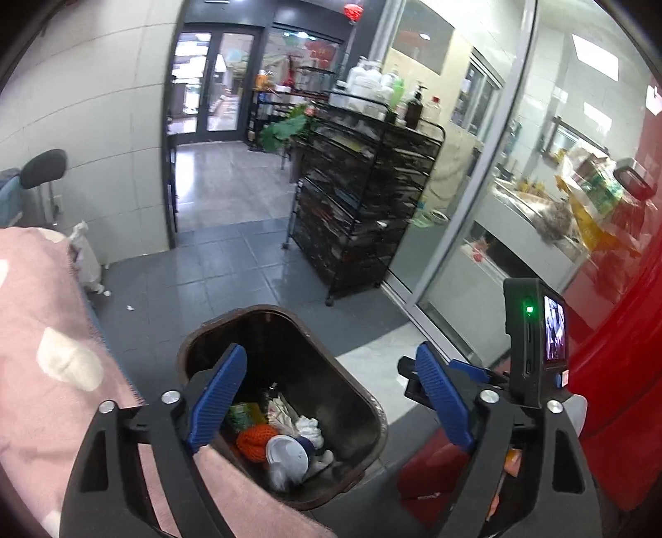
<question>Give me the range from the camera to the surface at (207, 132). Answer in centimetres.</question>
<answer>331</answer>
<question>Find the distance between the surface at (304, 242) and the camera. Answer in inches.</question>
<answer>52</answer>
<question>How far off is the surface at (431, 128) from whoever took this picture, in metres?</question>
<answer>0.88</answer>
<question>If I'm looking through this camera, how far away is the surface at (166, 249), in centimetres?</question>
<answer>119</answer>
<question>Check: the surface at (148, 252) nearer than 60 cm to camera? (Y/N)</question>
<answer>N.</answer>
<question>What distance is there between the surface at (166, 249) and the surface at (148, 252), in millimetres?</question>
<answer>113</answer>
